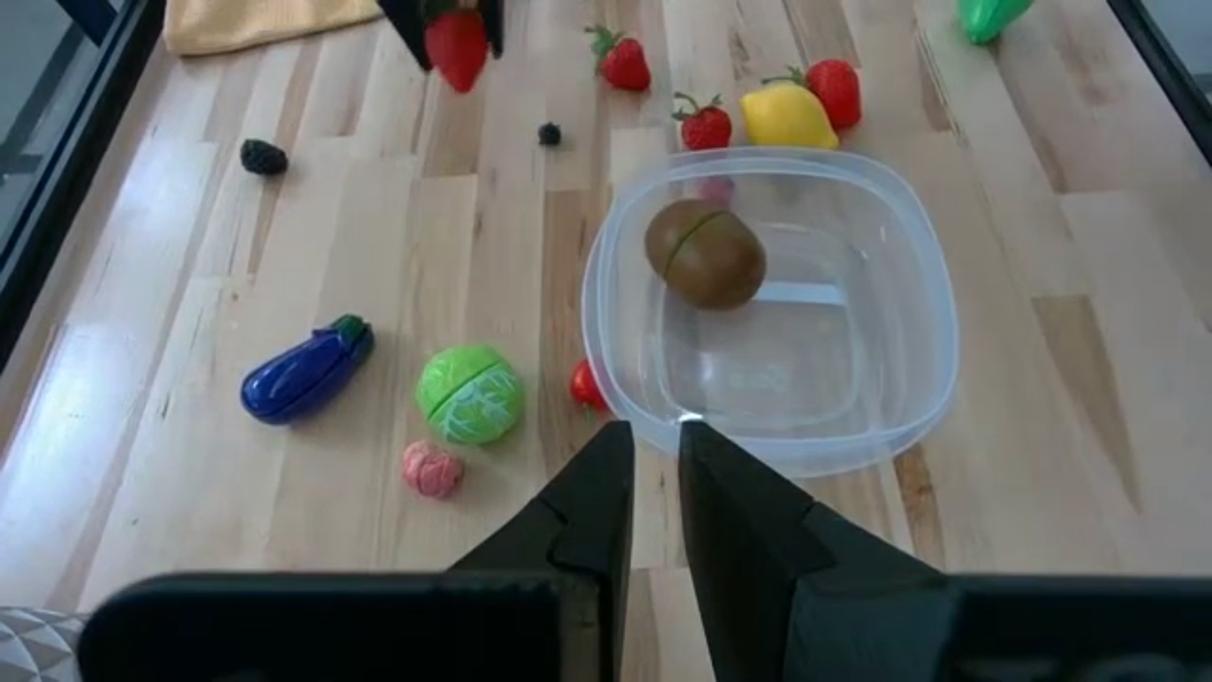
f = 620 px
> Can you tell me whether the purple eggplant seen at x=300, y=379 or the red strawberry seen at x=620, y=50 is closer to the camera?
purple eggplant
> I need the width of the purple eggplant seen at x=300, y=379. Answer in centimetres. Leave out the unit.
3.3
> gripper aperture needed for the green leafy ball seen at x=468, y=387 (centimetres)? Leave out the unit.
4.6
